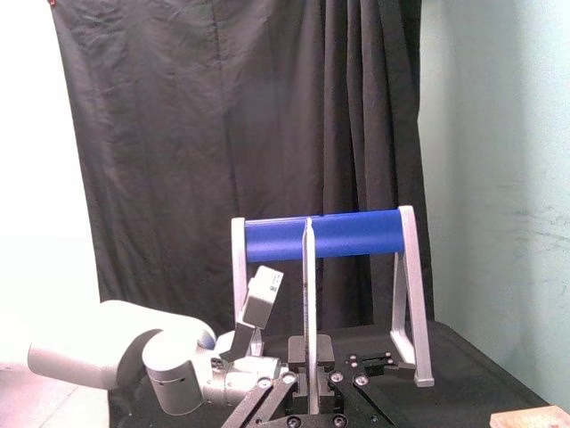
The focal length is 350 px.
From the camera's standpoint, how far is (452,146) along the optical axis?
1142 mm

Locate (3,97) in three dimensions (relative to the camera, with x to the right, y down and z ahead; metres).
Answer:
(-1.198, -0.512, 1.461)

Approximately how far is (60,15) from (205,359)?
165.4 centimetres

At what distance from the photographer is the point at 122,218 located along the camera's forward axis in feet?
4.73

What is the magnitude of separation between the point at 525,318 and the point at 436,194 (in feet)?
1.72

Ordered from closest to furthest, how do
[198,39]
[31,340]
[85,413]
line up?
[31,340]
[198,39]
[85,413]

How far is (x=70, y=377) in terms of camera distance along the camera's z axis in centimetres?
38.8

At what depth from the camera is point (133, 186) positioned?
4.641 feet

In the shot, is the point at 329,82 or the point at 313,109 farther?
the point at 313,109

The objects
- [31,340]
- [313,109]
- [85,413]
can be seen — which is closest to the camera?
[31,340]

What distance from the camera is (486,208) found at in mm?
1002

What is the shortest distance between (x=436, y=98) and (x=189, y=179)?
0.94m

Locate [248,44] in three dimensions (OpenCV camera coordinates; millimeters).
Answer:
(-141, -613, 1219)

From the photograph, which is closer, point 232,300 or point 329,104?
point 329,104

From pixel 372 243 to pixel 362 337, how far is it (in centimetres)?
25.7

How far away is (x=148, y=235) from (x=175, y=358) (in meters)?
1.14

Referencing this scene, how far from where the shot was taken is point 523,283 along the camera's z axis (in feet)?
2.91

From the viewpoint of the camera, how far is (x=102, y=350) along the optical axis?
389 mm

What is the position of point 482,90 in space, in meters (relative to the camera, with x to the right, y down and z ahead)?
(0.540, -0.359, 0.968)

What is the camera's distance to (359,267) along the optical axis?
1.13m

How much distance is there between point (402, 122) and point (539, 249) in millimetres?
445

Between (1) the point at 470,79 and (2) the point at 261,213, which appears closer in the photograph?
(1) the point at 470,79

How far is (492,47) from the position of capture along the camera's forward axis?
2.990 feet
